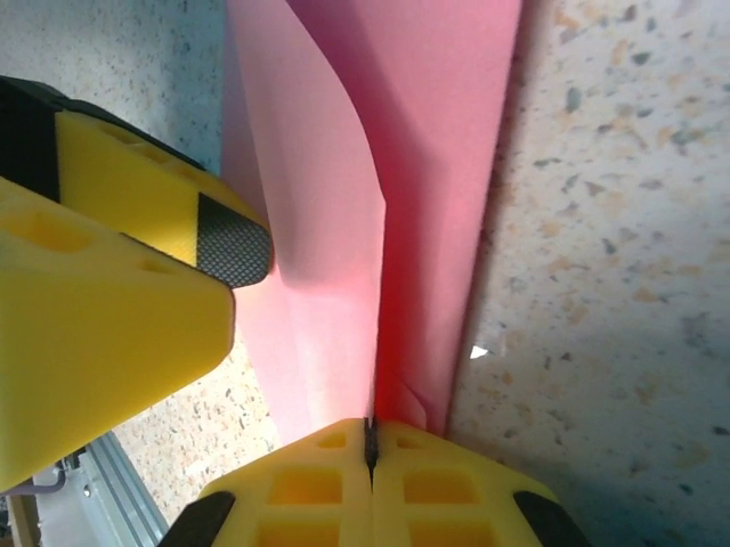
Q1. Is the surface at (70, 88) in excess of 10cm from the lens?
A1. yep

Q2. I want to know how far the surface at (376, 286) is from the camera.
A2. around 9.0cm

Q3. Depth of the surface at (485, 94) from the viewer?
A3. around 7.0cm

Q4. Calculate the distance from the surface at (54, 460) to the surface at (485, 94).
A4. around 8.4cm

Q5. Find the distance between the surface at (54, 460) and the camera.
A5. around 6.3cm

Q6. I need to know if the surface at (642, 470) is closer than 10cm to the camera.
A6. yep

